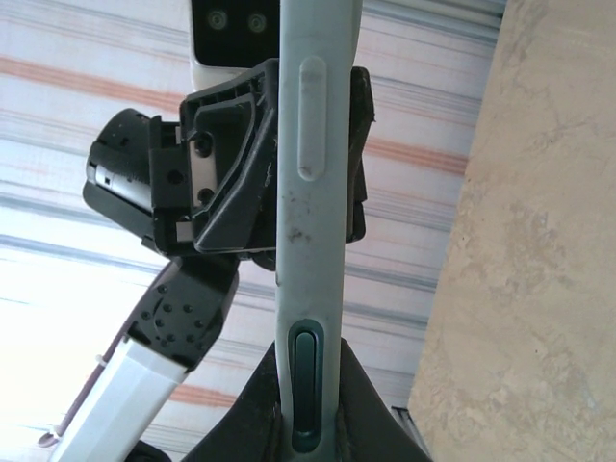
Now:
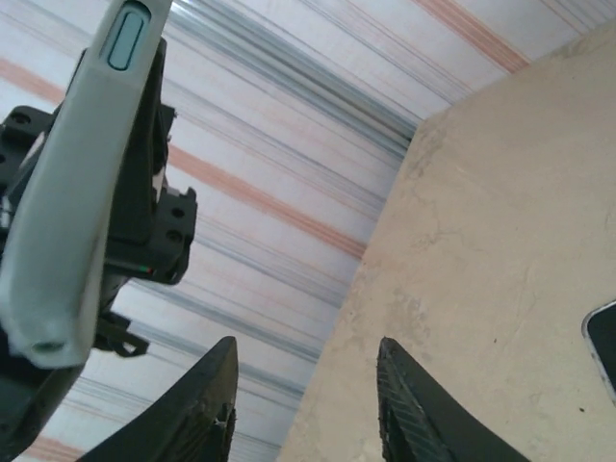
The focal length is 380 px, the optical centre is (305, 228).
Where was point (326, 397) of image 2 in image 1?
[451, 329]
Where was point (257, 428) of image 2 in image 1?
[386, 361]
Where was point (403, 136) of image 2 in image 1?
[492, 14]
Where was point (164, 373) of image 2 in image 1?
hidden
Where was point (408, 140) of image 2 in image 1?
[499, 16]
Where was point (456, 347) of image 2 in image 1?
[606, 267]
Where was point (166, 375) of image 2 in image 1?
hidden
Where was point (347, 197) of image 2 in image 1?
[435, 109]
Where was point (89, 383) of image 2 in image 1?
[227, 342]
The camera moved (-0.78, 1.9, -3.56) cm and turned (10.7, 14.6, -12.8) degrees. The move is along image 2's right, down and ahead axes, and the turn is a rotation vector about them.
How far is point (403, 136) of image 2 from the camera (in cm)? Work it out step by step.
In image 1: (492, 14)
Lens distortion: small
Corrected for the turn = (492, 14) rotated by (-10.7, -14.6, 12.8) degrees = (403, 142)
Parallax in y = 142 - 136 = 6 px, too small to triangulate
Estimated depth ≈ 77.8 cm
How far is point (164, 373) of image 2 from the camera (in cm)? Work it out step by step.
In image 1: hidden, so can't triangulate
Estimated depth ≈ 66.2 cm
